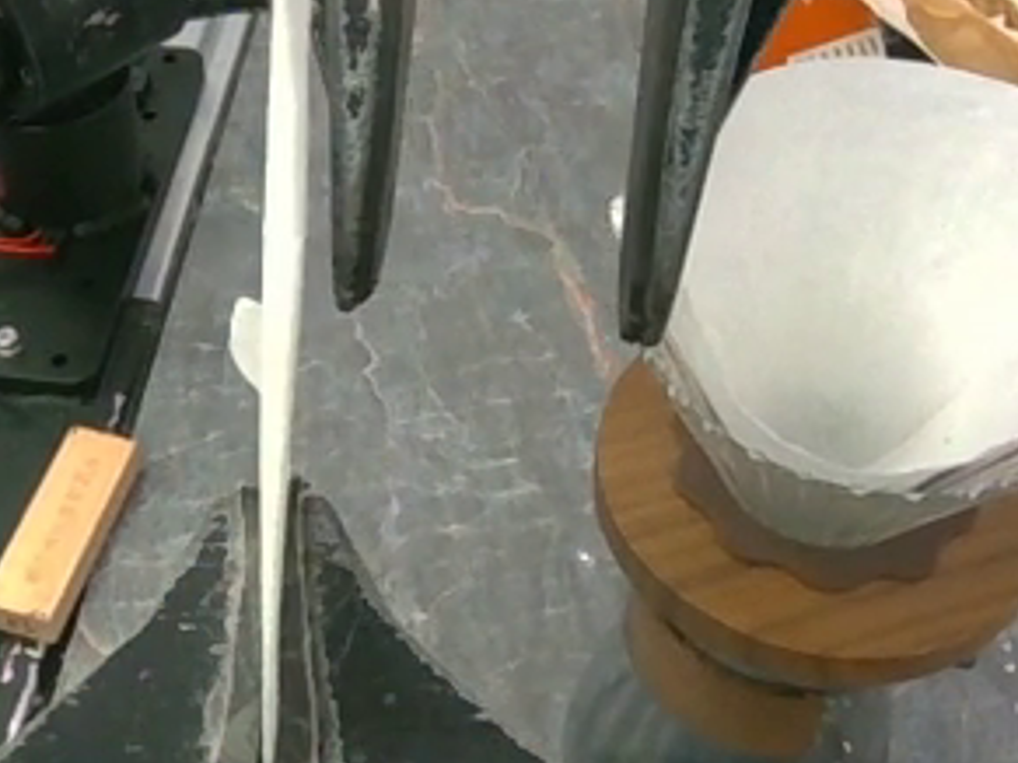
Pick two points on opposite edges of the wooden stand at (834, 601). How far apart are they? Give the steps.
Physical span ≈ 8.1 cm
Edges: (605, 533), (987, 647)
Apparent span = √((987 - 605)² + (647 - 533)²) = 399 px
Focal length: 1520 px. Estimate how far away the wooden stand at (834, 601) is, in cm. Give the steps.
Depth = focal length × physical span / apparent span = 1520 × 8.1 / 399 = 30.9 cm
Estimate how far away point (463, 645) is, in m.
0.47
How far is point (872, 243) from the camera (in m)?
0.33
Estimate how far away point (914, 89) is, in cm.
31.6
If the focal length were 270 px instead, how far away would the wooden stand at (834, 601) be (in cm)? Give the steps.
Depth = focal length × physical span / apparent span = 270 × 8.1 / 399 = 5.5 cm
